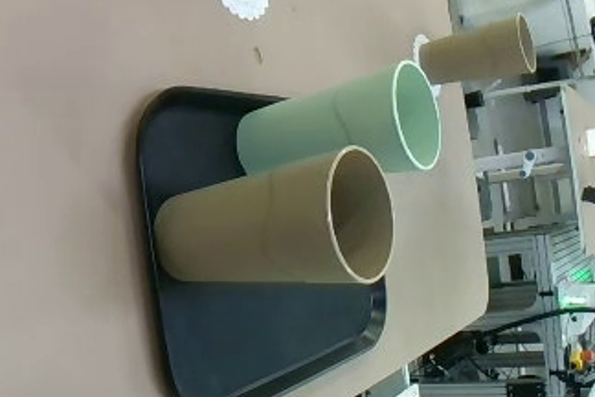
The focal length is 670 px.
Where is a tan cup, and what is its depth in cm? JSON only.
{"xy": [309, 219], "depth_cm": 38.7}
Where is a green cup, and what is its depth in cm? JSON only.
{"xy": [382, 113], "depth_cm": 47.7}
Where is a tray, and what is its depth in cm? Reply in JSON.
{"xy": [239, 342], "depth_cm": 54.8}
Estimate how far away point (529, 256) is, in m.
2.333
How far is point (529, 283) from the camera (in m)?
2.418
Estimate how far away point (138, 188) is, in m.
0.471
